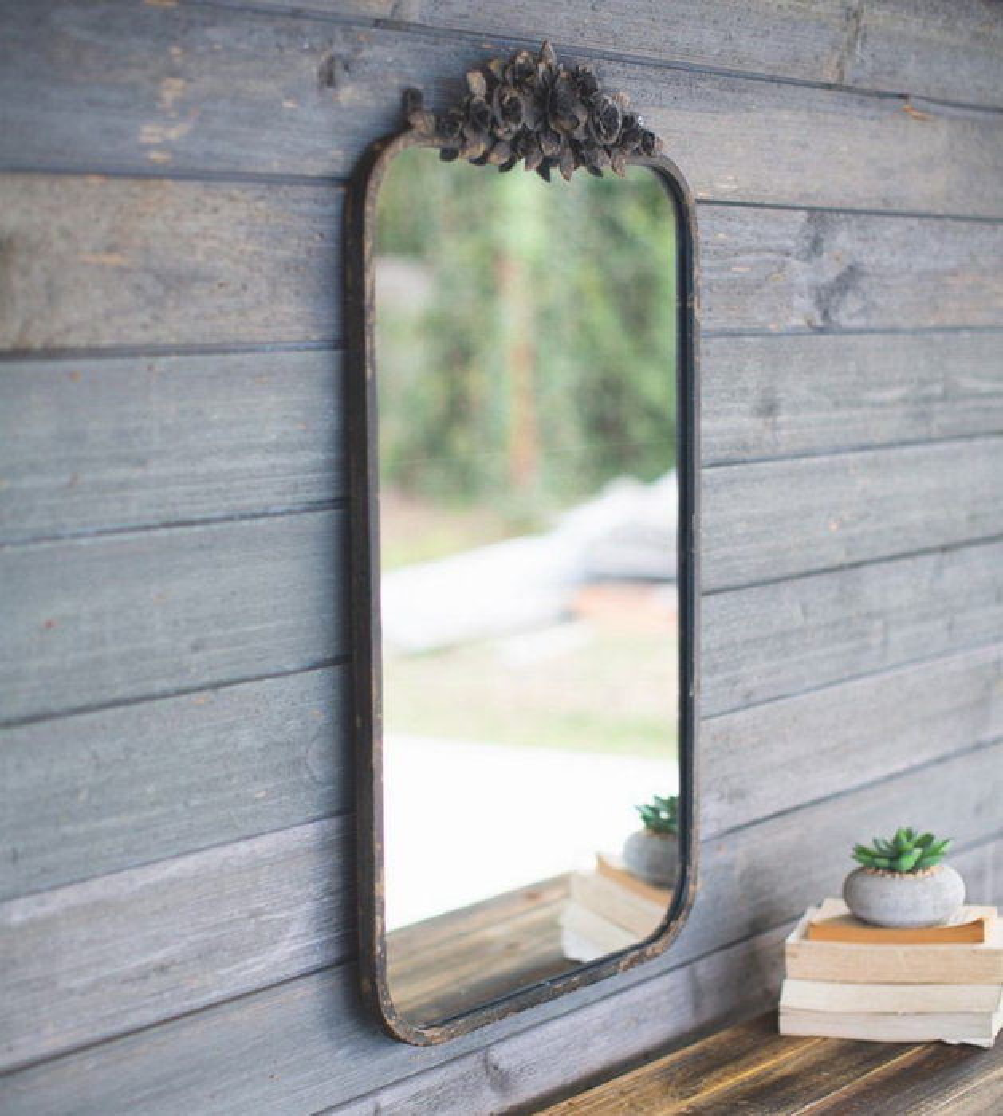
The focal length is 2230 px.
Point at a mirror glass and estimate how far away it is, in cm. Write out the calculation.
Pixel: (528, 576)
Endpoints: (515, 990), (528, 174)
Apparent size = sqrt((528 - 515)^2 + (990 - 174)^2) = 816 px
Real size ≈ 73.9 cm
Distance = focal length * real size / apparent size = 2230 * 73.9 / 816 = 202.0 cm
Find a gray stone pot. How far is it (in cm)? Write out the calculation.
Pixel: (904, 896)
Endpoints: (844, 896), (963, 896)
Apparent size = 963 - 844 = 119 px
Real size ≈ 11.0 cm
Distance = focal length * real size / apparent size = 2230 * 11.0 / 119 = 206.1 cm
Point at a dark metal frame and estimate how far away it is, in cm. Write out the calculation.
Pixel: (372, 598)
Endpoints: (448, 145), (493, 1019)
Apparent size = sqrt((493 - 448)^2 + (1019 - 145)^2) = 875 px
Real size ≈ 69.7 cm
Distance = focal length * real size / apparent size = 2230 * 69.7 / 875 = 177.6 cm
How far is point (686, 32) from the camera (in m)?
1.951
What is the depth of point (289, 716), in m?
1.751
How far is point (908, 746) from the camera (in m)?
2.279
